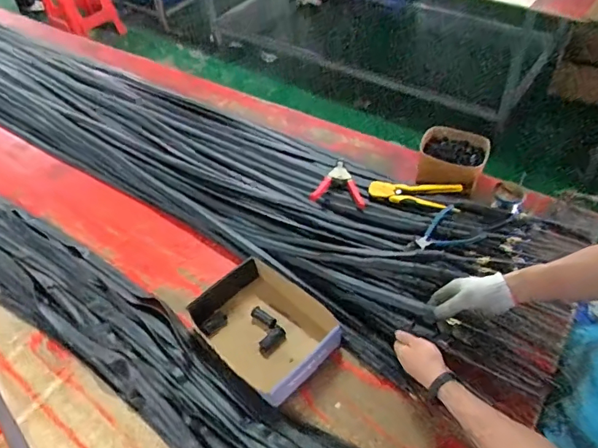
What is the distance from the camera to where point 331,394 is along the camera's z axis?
0.850m

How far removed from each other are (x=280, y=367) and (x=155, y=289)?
0.331 metres

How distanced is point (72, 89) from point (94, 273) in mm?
764

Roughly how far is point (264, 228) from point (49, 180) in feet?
2.107

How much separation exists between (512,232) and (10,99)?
1535 millimetres

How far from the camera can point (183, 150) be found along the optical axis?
1.281 meters

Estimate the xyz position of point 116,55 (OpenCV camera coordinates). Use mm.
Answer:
(-661, -612, 1726)

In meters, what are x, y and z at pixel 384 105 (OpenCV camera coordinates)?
(0.480, -0.665, 2.664)

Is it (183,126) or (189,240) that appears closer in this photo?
(189,240)

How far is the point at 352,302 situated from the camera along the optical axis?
922mm

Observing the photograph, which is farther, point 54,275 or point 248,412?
point 54,275

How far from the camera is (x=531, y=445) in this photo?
2.155 ft

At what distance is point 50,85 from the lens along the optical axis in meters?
1.540

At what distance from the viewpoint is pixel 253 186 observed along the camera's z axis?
116.8 cm

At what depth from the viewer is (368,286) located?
3.023 feet

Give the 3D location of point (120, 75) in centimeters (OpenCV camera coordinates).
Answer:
(-58.1, -48.5, 155.0)

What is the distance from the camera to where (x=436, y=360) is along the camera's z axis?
770 mm

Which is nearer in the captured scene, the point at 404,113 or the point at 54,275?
the point at 54,275

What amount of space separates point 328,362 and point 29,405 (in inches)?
21.82

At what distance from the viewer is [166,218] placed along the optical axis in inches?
45.65

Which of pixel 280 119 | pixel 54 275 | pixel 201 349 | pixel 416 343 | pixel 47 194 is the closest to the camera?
pixel 416 343

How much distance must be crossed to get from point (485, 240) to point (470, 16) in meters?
1.909

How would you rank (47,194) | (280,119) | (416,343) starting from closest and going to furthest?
(416,343), (47,194), (280,119)
